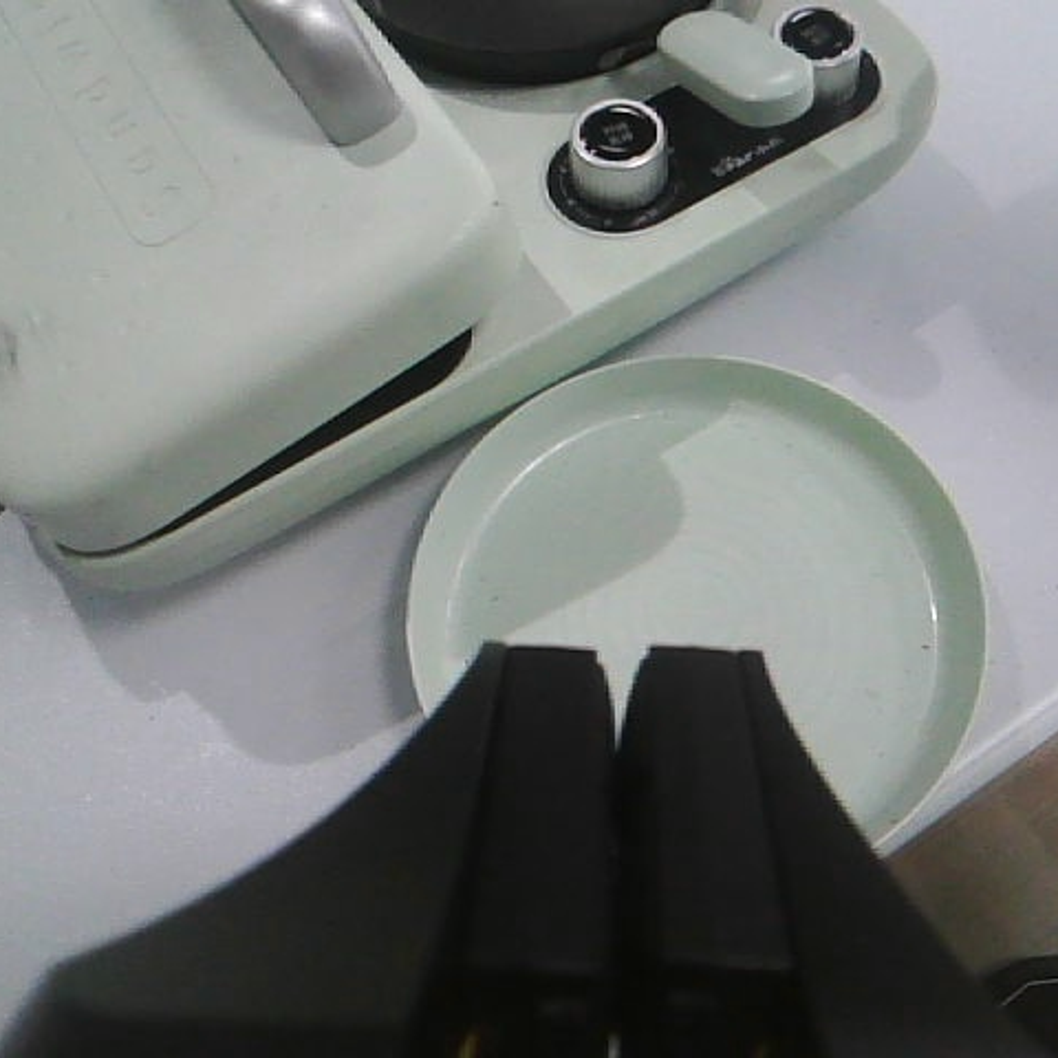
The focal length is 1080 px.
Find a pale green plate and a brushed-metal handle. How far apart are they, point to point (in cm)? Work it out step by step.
Pale green plate: pixel (706, 501), depth ≈ 37.7 cm
Brushed-metal handle: pixel (320, 49), depth ≈ 28.8 cm
Difference across the image ≈ 16.3 cm
Depth difference = 37.7 - 28.8 = 8.9 cm
Distance = √(difference across the image² + depth difference²) = √(16.3² + 8.9²) = 18.6 cm
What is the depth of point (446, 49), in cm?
39.2
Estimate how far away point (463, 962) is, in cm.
7.0
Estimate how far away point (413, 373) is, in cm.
34.0
